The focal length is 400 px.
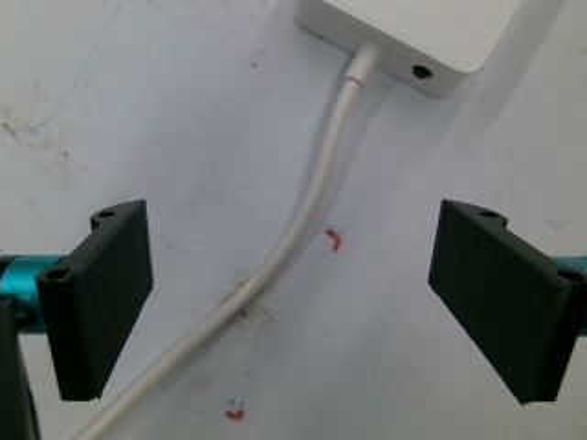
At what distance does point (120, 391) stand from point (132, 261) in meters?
0.13

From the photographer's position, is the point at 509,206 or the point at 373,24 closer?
the point at 373,24

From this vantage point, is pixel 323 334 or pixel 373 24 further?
pixel 323 334

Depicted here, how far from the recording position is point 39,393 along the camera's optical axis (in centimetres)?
18.6

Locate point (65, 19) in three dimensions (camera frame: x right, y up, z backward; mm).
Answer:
(-118, 104, -194)

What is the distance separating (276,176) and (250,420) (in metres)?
0.12

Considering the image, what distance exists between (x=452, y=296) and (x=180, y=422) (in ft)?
0.48

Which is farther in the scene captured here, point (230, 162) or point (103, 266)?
point (230, 162)

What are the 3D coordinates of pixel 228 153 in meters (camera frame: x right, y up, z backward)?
(-0.032, 0.033, -0.193)

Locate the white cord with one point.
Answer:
[299,228]

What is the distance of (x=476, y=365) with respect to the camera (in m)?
0.19

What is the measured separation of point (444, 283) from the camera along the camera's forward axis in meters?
0.12

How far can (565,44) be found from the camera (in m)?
0.20

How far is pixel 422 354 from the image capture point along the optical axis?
0.19m

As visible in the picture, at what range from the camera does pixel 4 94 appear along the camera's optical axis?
0.19 m

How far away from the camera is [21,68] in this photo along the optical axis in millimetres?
192

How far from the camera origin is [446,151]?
0.642 feet

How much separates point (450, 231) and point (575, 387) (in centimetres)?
13.9
